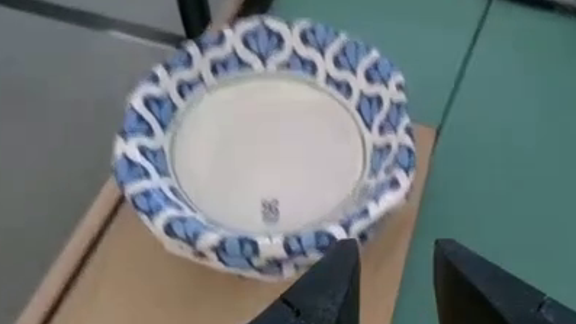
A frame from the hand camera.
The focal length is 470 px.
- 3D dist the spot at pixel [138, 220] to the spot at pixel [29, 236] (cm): 112.4
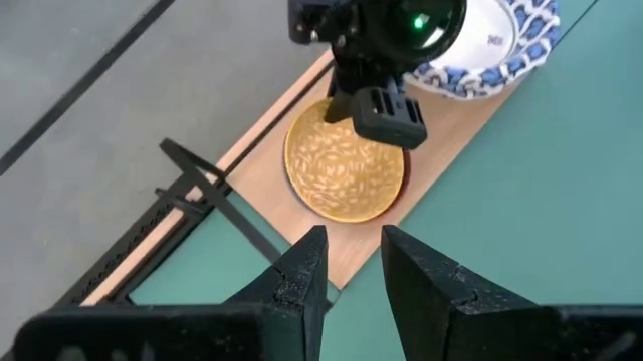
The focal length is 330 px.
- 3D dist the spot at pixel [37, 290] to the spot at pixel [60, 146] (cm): 62.3
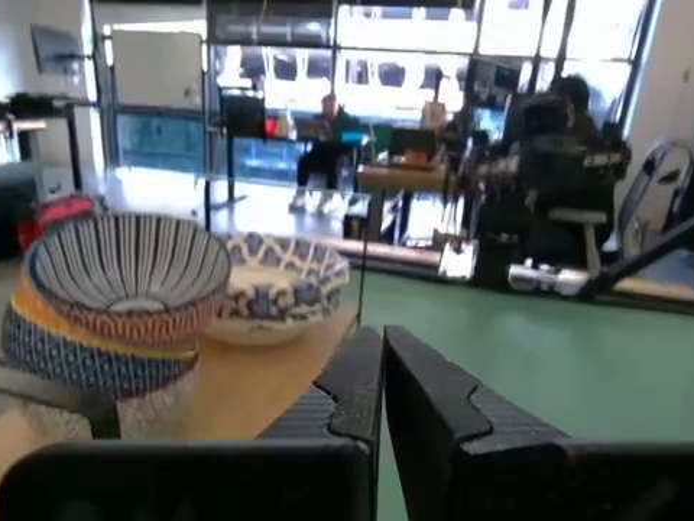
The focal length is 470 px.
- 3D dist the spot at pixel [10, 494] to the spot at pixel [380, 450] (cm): 40.1
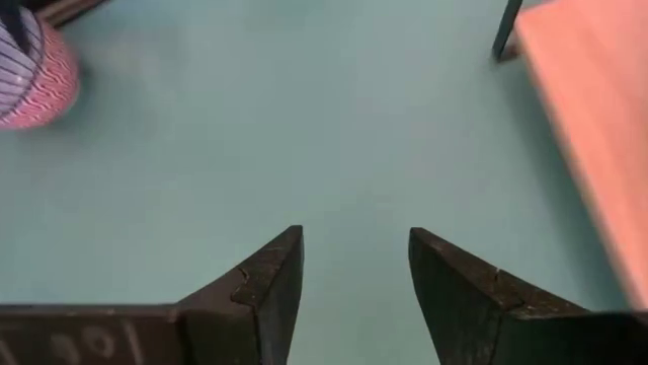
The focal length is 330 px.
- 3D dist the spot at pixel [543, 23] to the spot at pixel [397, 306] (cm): 19.9
